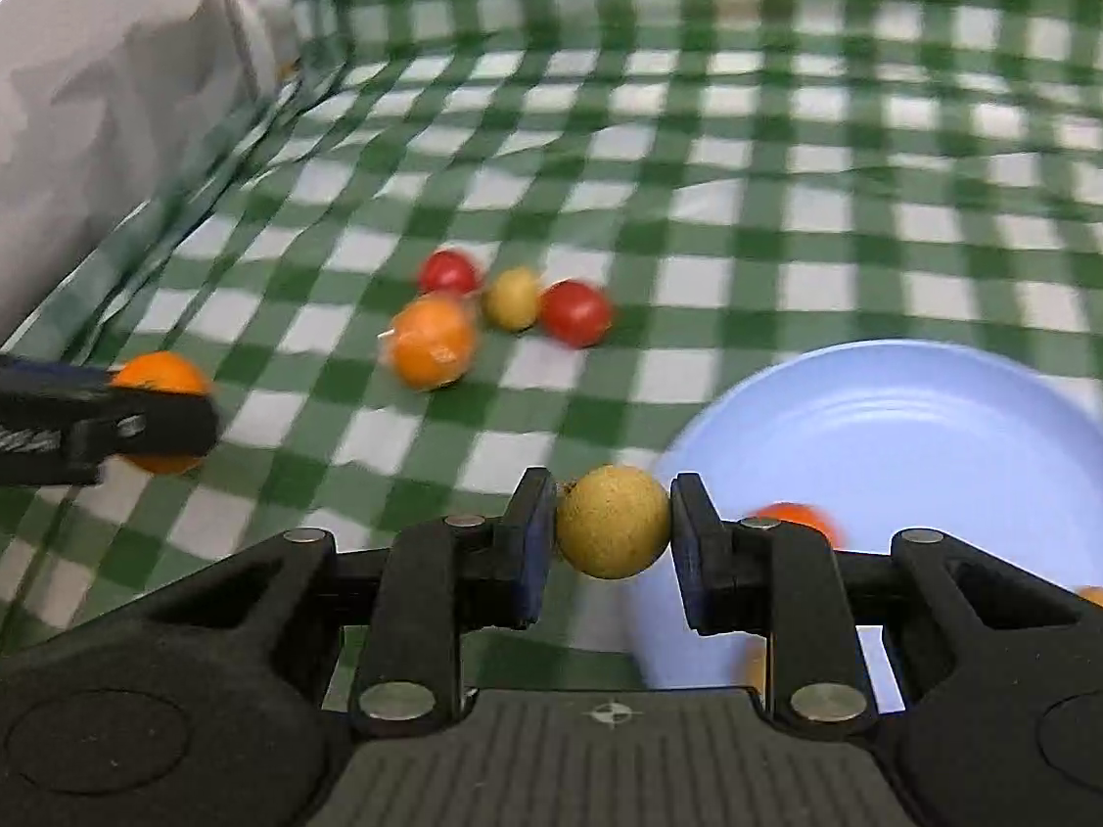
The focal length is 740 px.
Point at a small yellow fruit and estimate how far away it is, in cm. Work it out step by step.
Location: (514, 291)
Endpoints: (511, 269), (511, 331)
Size in the image = 331 - 269 = 62 px
Real size ~ 2.9 cm
Depth = focal length * real size / size in the image = 740 * 2.9 / 62 = 34.6 cm
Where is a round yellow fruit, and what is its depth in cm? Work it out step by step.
Location: (612, 520)
Endpoints: (613, 466), (613, 578)
Size in the image = 578 - 466 = 112 px
Real size ~ 2.0 cm
Depth = focal length * real size / size in the image = 740 * 2.0 / 112 = 13.2 cm
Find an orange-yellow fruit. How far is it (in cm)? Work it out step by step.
Location: (433, 339)
Endpoints: (386, 360), (472, 324)
Size in the image = sqrt((472 - 386)**2 + (360 - 324)**2) = 93 px
Real size ~ 4.2 cm
Depth = focal length * real size / size in the image = 740 * 4.2 / 93 = 33.4 cm
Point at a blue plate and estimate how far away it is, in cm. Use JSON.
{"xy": [890, 436], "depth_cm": 27.7}
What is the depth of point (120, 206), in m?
0.385
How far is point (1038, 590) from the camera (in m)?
0.071
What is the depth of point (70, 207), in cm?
34.7
